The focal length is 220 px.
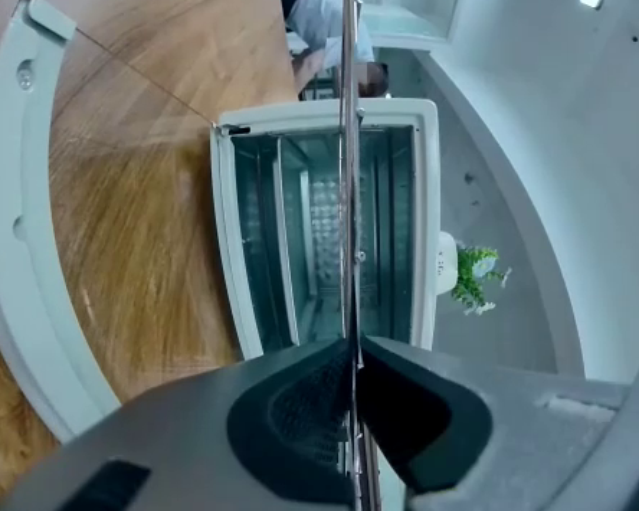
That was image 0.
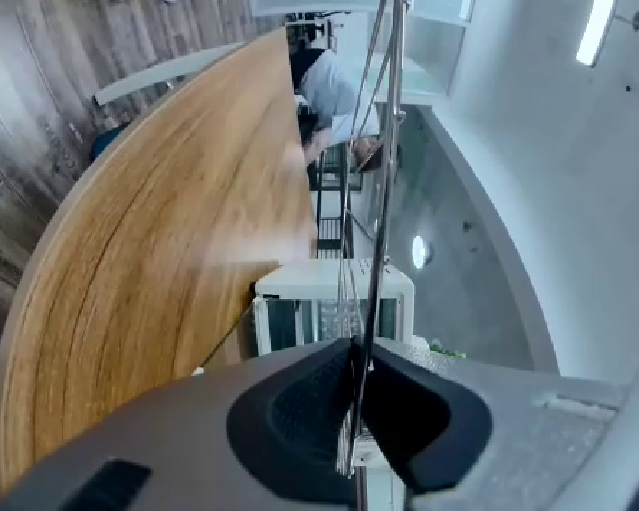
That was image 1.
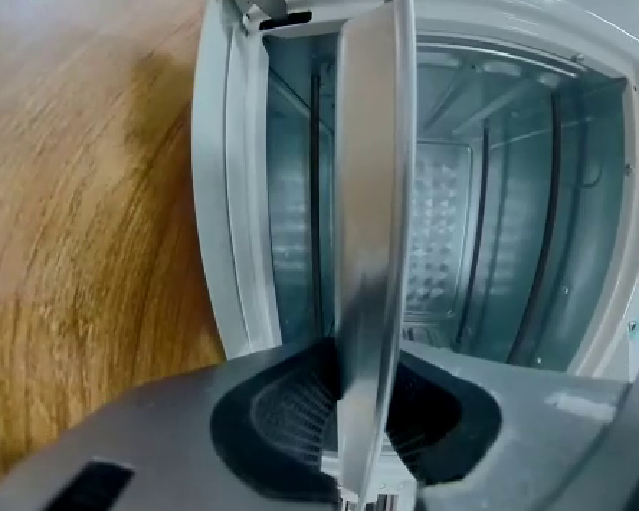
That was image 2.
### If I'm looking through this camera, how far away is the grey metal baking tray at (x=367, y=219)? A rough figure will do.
0.06 m

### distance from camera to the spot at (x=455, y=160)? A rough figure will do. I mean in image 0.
3.07 m

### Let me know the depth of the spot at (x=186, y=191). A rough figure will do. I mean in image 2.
0.10 m

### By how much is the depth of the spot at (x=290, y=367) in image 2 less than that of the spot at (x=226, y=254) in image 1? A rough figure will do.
0.23 m

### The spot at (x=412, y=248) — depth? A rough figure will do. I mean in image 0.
0.25 m

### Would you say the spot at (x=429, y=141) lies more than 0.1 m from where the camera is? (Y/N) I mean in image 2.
Y

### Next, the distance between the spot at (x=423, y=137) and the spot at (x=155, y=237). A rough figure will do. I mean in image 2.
0.32 m

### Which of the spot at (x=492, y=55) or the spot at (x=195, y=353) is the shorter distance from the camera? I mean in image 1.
the spot at (x=195, y=353)

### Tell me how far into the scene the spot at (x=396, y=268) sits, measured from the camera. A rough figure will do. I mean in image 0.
0.31 m

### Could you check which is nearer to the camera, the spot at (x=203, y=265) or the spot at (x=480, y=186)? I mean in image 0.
the spot at (x=203, y=265)

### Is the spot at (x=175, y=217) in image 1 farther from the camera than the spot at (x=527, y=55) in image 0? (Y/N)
N

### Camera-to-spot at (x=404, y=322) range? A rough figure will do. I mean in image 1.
0.33 m

